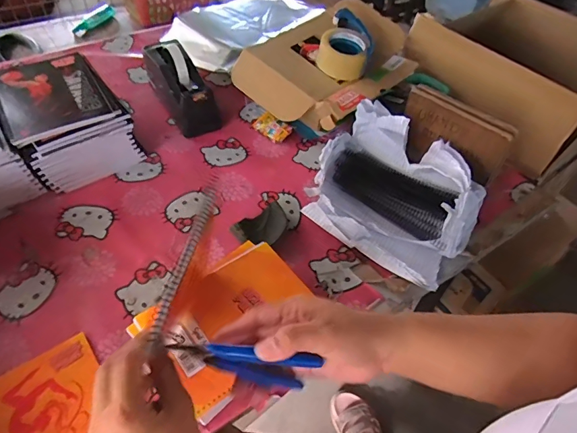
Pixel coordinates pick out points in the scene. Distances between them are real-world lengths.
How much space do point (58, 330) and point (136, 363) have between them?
1.007 ft

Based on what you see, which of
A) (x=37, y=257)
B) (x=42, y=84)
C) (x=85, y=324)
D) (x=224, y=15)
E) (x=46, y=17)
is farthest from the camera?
(x=46, y=17)

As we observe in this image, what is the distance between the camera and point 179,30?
3.188 ft

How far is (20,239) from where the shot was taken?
62.6 centimetres

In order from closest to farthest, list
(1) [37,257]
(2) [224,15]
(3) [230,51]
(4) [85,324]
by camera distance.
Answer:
(4) [85,324] < (1) [37,257] < (3) [230,51] < (2) [224,15]

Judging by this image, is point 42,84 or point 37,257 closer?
point 37,257

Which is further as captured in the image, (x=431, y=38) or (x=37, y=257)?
(x=431, y=38)

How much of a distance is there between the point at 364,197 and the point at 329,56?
0.990 ft

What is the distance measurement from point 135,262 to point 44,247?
0.458ft

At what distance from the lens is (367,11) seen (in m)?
0.92

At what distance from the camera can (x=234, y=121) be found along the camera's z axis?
841 millimetres

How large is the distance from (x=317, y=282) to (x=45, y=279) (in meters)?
0.39

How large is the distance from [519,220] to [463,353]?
43.9cm

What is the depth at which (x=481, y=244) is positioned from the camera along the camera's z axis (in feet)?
2.25

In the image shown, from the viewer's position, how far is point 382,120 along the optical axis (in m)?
0.72

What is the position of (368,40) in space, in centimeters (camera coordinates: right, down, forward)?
(16.0, -35.2, 83.2)

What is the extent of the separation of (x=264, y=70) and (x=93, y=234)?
0.44 metres

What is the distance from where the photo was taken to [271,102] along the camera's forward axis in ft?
2.71

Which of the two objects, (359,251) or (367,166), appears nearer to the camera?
(359,251)

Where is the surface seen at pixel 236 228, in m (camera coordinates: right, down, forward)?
(-0.079, 0.018, 0.636)

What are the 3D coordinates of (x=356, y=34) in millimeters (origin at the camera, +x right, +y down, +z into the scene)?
(138, -369, 841)

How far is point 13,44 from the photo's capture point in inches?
60.42

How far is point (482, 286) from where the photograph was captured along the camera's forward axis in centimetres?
106.2
